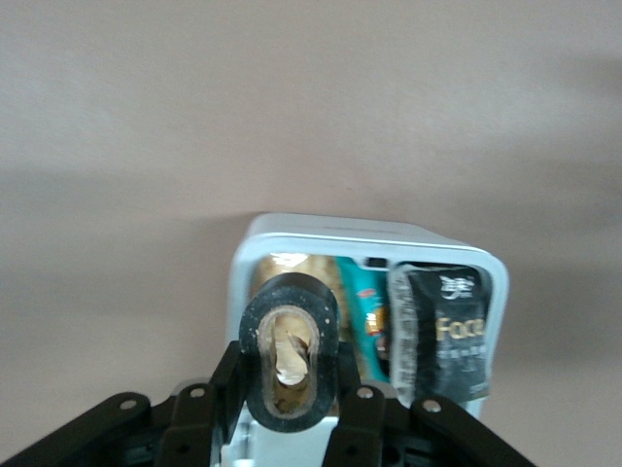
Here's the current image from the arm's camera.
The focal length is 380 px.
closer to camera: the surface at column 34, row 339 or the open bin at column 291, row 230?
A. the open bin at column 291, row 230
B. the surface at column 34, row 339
A
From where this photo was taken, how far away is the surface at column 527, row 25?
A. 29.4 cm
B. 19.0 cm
A
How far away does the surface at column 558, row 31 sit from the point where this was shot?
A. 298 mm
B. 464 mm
A
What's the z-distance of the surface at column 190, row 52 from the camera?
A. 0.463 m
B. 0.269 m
B
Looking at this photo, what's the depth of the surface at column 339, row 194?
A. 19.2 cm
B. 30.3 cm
B
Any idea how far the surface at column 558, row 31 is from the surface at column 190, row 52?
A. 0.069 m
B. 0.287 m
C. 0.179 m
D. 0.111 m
B
